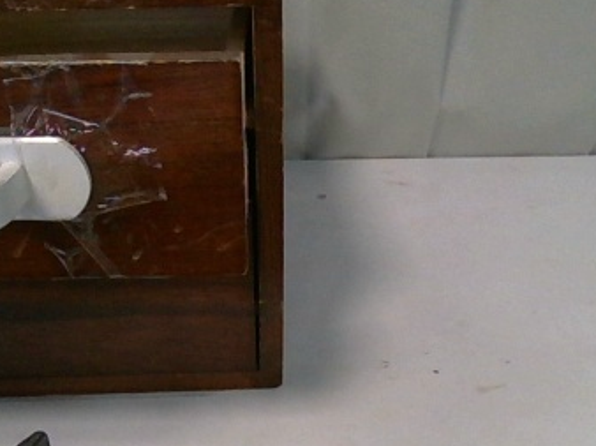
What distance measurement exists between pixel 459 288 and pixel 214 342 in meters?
0.20

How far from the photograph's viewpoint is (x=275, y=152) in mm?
321

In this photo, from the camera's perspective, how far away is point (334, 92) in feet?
2.16

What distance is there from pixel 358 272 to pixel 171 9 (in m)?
0.26

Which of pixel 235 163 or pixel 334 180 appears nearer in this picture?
pixel 235 163

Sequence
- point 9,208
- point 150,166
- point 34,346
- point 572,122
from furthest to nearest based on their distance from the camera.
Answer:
point 572,122 > point 34,346 > point 150,166 > point 9,208

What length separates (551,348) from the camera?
426mm

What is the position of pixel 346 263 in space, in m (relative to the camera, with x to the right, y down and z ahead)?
(0.035, 0.030, 0.517)

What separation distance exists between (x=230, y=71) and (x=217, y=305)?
0.488 ft

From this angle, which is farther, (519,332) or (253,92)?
(519,332)

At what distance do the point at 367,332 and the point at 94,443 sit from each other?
180 millimetres

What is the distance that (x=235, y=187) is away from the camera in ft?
0.83

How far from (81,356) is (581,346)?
0.965 ft

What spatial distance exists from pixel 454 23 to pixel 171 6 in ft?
1.28

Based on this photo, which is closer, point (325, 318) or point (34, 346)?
point (34, 346)

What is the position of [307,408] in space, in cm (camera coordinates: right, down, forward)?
(0.5, 10.0, 37.2)

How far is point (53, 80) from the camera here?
9.14 inches

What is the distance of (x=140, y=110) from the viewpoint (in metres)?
0.24

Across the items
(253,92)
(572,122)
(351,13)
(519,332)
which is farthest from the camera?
(572,122)

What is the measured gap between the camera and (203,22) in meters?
0.30

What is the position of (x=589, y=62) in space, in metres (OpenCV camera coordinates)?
(0.260, -0.142, 0.653)

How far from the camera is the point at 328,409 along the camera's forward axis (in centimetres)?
37.1

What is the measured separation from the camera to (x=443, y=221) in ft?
1.90
